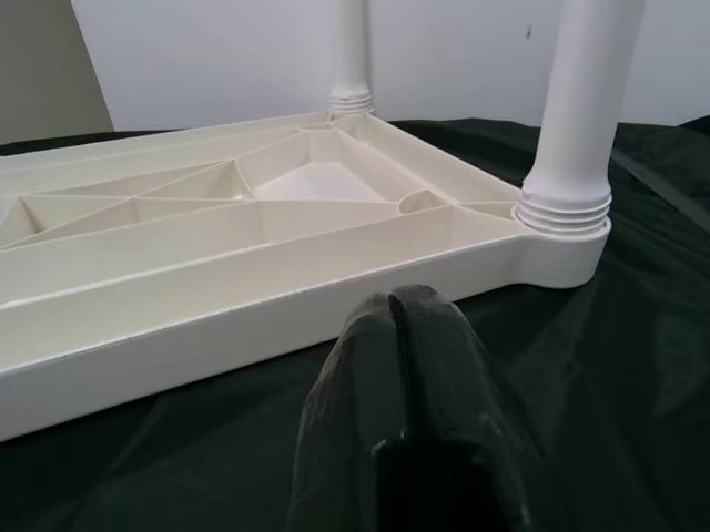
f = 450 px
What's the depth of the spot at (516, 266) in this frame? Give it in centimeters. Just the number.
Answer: 24.3
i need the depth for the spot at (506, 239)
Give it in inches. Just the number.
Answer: 9.1
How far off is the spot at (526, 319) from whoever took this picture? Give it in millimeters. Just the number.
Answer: 234
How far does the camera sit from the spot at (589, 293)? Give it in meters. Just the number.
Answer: 0.257
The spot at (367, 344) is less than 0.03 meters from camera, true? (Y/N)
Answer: N
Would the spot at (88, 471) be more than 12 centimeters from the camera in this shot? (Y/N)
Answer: Y
